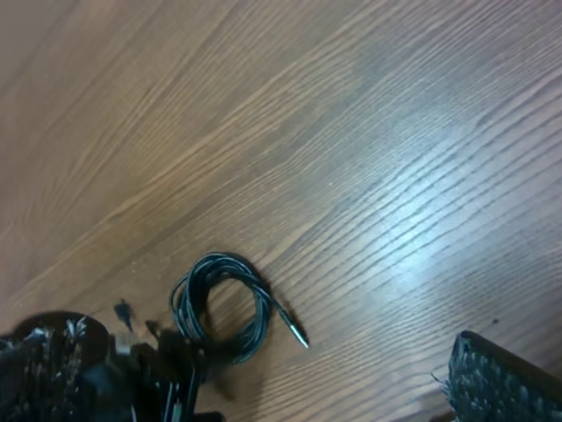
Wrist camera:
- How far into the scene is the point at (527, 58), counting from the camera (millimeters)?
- Looks like 316 millimeters.
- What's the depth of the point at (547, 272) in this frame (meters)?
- About 0.299 meters from the camera.
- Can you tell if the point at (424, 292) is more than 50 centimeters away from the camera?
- no
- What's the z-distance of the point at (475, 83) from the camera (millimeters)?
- Estimated at 332 millimeters.
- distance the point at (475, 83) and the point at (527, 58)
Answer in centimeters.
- It comes to 4.1 centimeters.
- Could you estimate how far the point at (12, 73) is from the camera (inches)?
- Somewhere near 26.8 inches.
